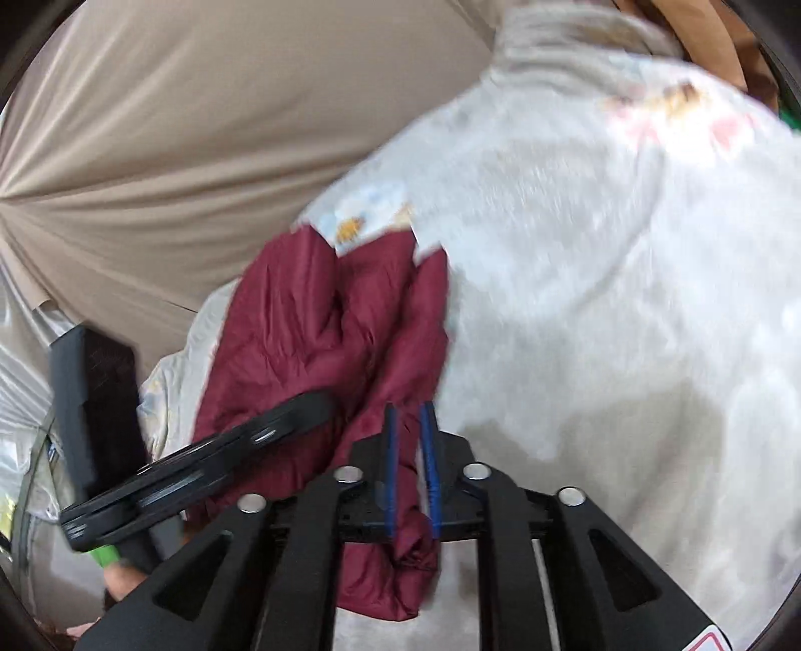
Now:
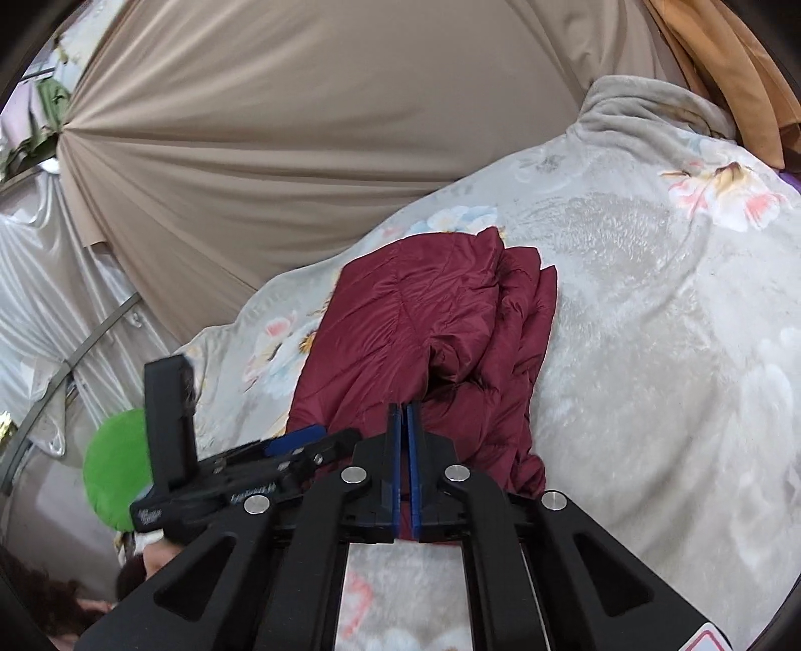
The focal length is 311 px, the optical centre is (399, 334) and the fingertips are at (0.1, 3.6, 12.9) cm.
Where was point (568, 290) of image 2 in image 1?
[476, 274]
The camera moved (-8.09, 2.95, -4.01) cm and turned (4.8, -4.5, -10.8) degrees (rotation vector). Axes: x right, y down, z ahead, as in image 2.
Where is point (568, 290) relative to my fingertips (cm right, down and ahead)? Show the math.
Match in image 1: (476, 274)
Lens distortion: too large to triangulate
Depth ≈ 27.5 cm
Right of the camera ≈ 16.8 cm
Down from the camera ≈ -4.4 cm
Offset = (right, down, depth) - fingertips = (16.8, -4.4, 27.5) - (0.1, 3.6, 12.9) = (16.7, -8.0, 14.6) cm
Would closing now pinch that exact spot? no
